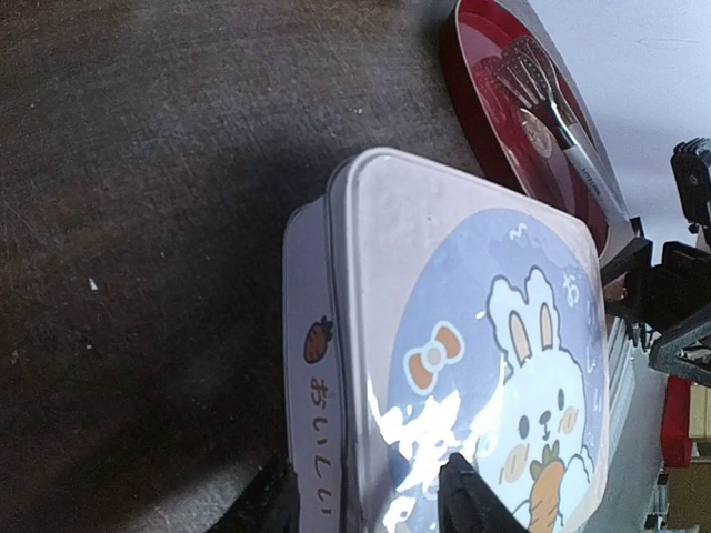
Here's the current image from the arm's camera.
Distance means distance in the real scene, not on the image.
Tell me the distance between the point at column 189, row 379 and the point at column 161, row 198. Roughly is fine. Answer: 7 cm
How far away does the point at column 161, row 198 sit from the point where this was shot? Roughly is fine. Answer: 13 cm
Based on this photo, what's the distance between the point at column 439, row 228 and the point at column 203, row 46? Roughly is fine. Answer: 14 cm
